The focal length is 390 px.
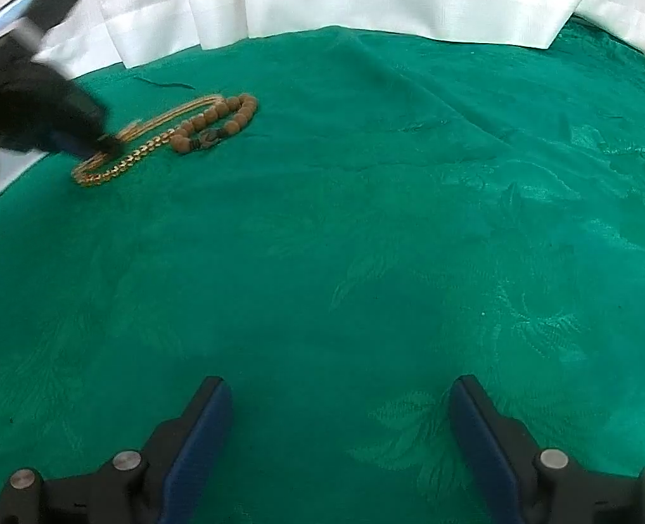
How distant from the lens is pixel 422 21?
1.329 ft

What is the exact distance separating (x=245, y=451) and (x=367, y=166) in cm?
15.4

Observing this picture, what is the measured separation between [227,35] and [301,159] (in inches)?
14.39

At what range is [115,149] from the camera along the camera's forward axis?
25.5 cm

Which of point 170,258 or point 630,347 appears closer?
point 630,347

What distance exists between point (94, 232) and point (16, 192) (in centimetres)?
16.3

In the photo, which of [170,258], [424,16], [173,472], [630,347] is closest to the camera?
[173,472]

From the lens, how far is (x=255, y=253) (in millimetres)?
168

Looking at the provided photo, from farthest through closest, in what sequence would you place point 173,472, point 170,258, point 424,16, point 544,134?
1. point 424,16
2. point 544,134
3. point 170,258
4. point 173,472

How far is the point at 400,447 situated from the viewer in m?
0.103

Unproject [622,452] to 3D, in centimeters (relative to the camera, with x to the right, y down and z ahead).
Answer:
(9.6, 6.1, 8.6)

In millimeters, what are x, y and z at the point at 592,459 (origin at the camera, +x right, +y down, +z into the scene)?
(83, 61, 88)

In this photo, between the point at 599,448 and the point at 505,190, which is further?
the point at 505,190

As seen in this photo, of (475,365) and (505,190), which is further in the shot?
(505,190)

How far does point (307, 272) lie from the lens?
6.16 inches

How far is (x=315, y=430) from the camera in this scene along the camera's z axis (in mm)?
111

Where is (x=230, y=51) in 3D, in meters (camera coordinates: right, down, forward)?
(-0.119, -0.267, 0.434)

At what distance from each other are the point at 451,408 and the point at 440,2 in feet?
1.504

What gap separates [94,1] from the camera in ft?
1.469

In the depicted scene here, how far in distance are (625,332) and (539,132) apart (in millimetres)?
157

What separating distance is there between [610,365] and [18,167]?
1.498 ft

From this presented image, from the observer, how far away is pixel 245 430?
112 millimetres

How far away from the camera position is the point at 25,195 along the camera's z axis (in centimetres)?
25.7
